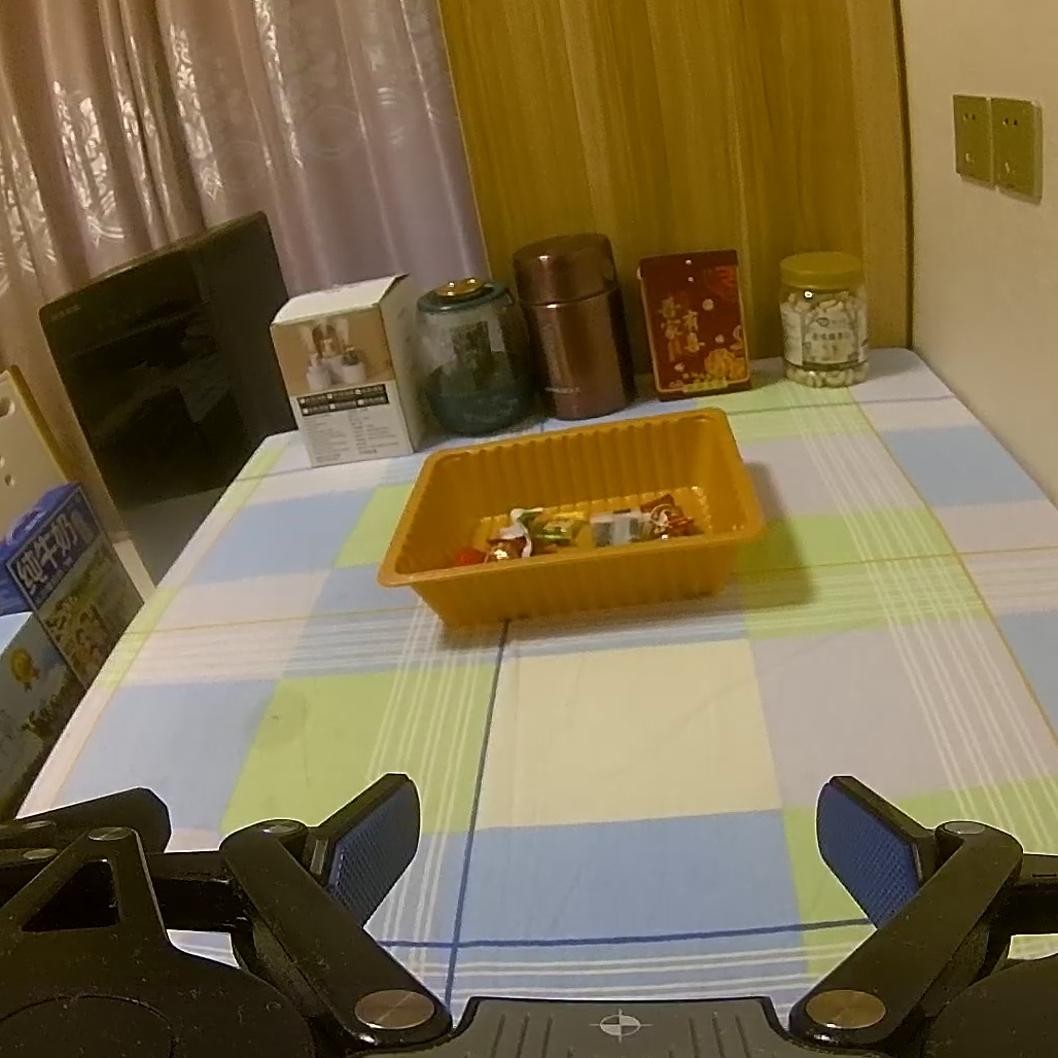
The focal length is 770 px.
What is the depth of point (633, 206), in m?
0.791
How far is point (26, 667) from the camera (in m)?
0.807
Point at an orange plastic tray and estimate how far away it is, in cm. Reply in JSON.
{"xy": [618, 464], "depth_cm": 67.9}
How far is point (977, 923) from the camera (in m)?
0.068
